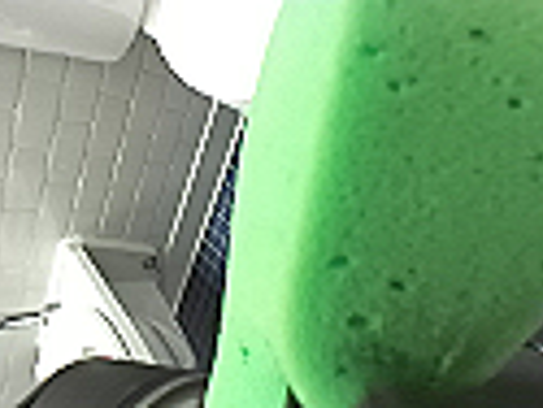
The white fixture @ (97,310) and the toilet @ (201,45): which one is nearer to the camera?
toilet
The spot at pixel (93,262) and the spot at pixel (97,110): which one is nearer to the camera?
spot at pixel (97,110)
The spot at pixel (210,175) and the spot at pixel (32,201): which one is nearer to the camera?
spot at pixel (32,201)
How far off is the spot at pixel (67,262) from whoever took this picture? In cm, please.
101.2
From the camera, how far is the spot at pixel (106,145)? In cm, please.
97.2
What's the depth to the spot at pixel (180,102)? In cm, please.
105.0
